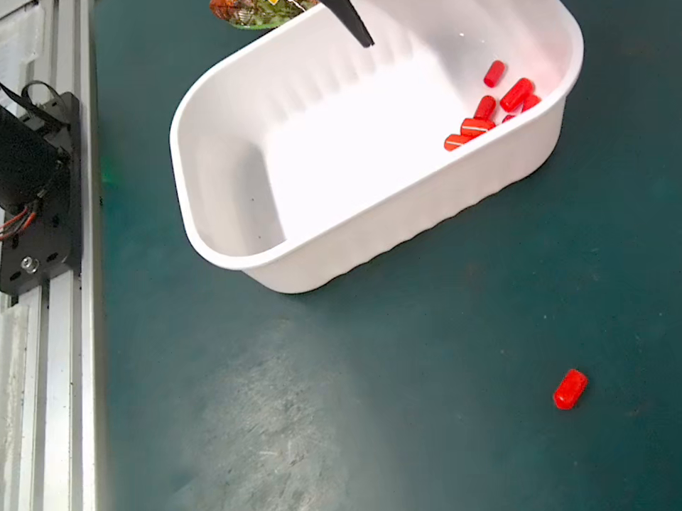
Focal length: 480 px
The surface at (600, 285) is 0.0 centimeters above the table.
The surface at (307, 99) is 2.2 centimeters above the table.
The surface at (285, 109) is 2.3 centimeters above the table.
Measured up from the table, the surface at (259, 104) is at 3.6 centimeters.
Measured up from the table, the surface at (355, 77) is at 2.1 centimeters.
